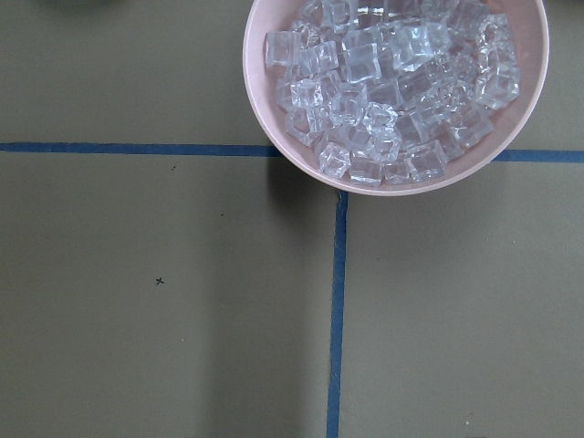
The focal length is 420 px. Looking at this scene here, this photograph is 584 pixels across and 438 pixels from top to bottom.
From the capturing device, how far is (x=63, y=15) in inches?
16.78

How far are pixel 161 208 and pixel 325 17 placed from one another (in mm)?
223

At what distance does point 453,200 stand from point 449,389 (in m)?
0.163

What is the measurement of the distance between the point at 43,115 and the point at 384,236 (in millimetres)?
356

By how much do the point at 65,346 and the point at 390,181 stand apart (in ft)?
1.121

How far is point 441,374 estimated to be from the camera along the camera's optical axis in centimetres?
36.4

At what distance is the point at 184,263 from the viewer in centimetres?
39.7

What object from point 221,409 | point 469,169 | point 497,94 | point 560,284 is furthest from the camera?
point 221,409

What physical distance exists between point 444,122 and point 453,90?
0.024 meters

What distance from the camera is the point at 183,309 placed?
0.395 metres

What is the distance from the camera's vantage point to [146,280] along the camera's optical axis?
1.314 feet

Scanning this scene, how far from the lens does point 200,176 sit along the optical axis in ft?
1.312

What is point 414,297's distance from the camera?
1.214 feet

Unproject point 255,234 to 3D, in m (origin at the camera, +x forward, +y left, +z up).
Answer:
(0.390, 0.035, -0.015)

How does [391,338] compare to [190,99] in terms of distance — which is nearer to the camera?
[391,338]

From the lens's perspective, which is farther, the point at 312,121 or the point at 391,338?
the point at 391,338

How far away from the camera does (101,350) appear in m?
0.402

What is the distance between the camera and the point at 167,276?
1.307 feet

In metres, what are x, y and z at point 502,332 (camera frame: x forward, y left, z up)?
(0.360, -0.179, -0.098)

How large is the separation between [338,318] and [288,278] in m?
0.057

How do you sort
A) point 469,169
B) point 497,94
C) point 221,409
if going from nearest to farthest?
1. point 469,169
2. point 497,94
3. point 221,409

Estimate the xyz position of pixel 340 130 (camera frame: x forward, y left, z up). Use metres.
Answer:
(0.325, -0.037, 0.068)

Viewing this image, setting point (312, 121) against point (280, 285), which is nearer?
point (312, 121)
